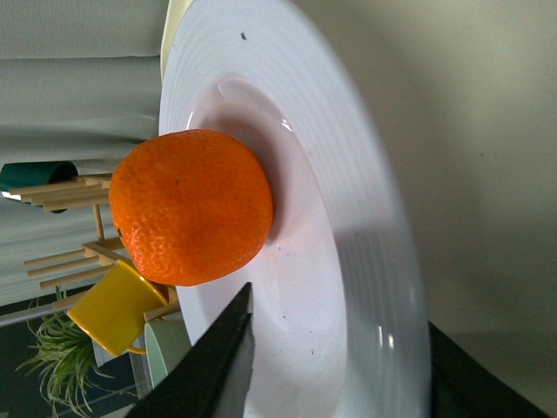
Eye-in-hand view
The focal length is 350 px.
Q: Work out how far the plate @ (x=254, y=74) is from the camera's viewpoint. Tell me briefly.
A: Looks like 0.11 metres.
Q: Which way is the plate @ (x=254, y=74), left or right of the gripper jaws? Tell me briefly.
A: Left, that's it.
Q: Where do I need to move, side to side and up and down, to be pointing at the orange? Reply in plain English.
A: Needs 0.04 metres to the left and 0.01 metres up to point at the orange.
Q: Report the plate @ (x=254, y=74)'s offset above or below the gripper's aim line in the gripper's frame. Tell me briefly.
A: Around 0.05 metres up, I think.
